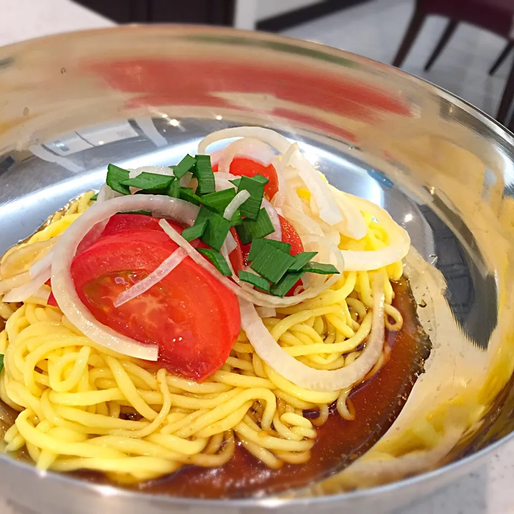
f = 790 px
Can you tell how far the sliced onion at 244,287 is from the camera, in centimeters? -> 28
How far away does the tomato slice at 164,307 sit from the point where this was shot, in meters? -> 0.27
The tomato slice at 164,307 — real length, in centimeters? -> 6
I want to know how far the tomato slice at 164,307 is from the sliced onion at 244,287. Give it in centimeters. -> 3
